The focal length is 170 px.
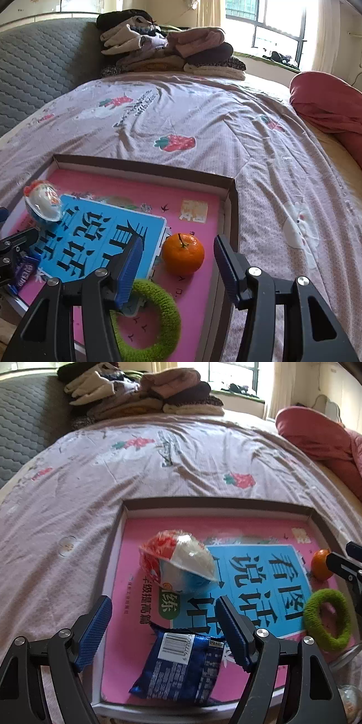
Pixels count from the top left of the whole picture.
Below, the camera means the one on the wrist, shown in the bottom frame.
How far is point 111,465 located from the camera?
12.16 inches

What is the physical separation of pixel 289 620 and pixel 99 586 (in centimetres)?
18.4

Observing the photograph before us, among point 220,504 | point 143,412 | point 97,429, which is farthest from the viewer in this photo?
point 143,412

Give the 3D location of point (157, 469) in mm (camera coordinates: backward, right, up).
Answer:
(-299, -42, 138)

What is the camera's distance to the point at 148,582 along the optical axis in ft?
0.533

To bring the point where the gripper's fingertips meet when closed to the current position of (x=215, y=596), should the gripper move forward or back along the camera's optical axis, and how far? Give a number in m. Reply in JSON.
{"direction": "forward", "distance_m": 0.026}

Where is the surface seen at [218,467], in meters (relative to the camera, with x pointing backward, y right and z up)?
(-0.322, 0.078, 0.155)

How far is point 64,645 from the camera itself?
5.4 centimetres

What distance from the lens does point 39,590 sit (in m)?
0.139

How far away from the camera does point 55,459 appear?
0.365 meters

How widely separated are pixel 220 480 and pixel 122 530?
0.199 m

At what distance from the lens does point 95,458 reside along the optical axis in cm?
34.2

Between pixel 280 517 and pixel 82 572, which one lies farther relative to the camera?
pixel 280 517

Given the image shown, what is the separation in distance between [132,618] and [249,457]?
0.421 metres

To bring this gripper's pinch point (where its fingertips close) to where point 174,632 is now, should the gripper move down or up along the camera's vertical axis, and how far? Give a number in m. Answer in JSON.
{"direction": "down", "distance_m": 0.021}

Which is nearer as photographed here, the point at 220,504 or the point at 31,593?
the point at 31,593

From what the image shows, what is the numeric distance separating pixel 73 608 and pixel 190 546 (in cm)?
12.8

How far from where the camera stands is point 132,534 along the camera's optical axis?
20.0cm

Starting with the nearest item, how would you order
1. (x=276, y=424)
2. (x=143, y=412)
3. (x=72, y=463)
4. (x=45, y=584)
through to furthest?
(x=45, y=584)
(x=72, y=463)
(x=276, y=424)
(x=143, y=412)

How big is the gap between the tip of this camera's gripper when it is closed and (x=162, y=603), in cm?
2.5

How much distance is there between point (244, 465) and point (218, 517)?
7.96 inches

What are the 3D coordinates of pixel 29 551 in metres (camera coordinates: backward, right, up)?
(-0.170, -0.209, -0.008)

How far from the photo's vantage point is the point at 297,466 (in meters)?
0.379

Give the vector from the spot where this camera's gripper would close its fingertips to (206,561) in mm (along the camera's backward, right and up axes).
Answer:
(-7, 32, 28)

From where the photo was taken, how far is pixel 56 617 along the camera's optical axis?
4.96 inches

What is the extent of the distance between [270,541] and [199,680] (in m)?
0.181

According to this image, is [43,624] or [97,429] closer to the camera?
[43,624]
